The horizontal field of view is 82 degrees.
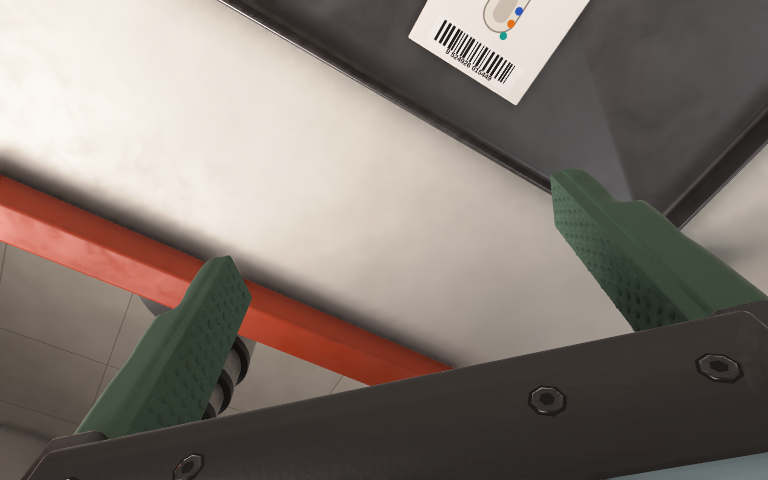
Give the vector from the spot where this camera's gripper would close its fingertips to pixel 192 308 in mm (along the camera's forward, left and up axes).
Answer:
(-24, 58, -20)

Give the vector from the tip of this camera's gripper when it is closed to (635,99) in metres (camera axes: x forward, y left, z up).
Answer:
(0.297, -0.256, 0.144)

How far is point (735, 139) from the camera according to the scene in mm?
470

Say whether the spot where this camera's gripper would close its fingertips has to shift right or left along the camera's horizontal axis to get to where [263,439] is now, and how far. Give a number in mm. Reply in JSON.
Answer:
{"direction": "left", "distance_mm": 19}

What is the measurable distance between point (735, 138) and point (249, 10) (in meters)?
0.511

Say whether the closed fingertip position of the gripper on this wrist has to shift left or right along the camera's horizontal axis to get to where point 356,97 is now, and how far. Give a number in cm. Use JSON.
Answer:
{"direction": "left", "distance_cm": 3.0}

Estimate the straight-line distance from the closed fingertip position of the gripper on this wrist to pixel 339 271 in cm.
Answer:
40.7

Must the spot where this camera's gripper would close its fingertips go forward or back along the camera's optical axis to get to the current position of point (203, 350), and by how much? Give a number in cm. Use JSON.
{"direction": "back", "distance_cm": 2.7}

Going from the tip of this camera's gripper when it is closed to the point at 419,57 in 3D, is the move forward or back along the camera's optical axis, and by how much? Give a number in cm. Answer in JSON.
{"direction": "forward", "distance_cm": 27.6}

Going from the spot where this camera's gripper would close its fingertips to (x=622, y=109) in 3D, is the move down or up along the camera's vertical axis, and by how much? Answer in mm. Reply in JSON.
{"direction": "up", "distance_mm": 135}

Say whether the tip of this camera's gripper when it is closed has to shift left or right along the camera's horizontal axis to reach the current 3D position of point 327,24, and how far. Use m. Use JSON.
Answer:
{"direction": "left", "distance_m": 0.055}

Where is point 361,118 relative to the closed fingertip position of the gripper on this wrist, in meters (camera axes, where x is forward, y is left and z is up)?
(0.308, 0.026, 0.127)

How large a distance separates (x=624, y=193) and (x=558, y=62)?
0.569 feet

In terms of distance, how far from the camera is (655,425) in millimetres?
50

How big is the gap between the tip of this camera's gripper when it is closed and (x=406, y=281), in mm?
414

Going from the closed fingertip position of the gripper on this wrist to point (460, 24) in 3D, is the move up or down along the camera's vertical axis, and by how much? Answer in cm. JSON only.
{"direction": "up", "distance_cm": 20.2}

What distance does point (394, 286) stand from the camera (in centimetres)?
56.6

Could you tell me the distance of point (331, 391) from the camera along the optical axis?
173.7 centimetres

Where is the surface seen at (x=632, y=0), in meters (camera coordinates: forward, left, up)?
(0.406, -0.230, 0.221)

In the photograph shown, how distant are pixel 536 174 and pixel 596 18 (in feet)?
0.517
